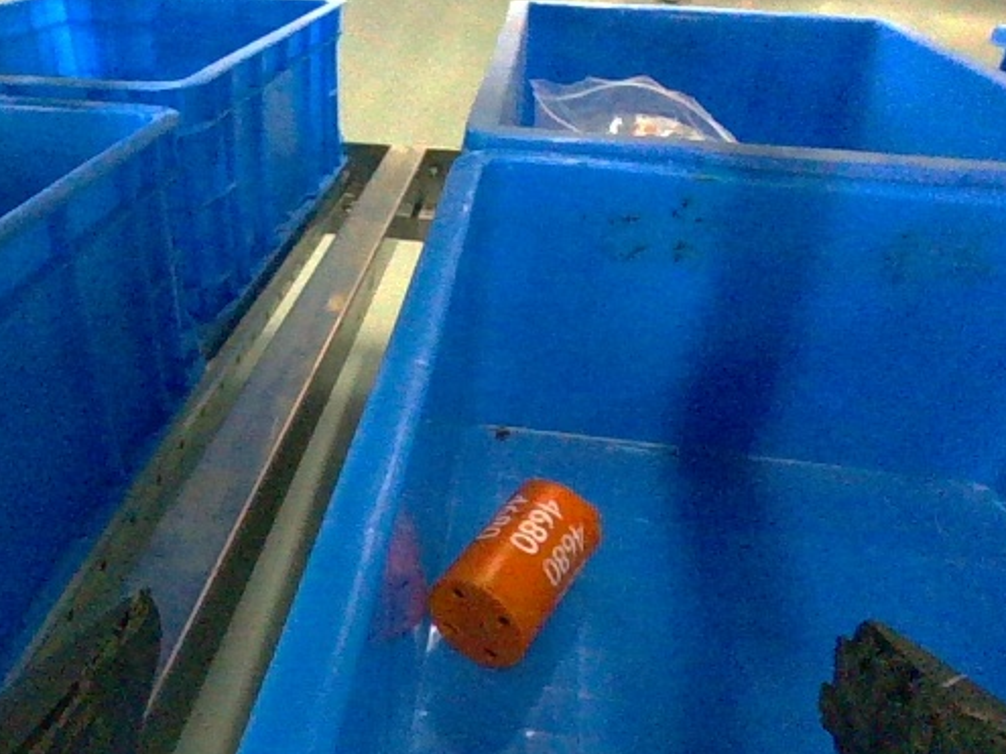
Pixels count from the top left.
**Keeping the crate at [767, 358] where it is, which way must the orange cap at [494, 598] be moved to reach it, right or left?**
right

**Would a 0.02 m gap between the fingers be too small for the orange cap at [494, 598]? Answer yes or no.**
yes

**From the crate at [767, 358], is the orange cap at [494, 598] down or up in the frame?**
down

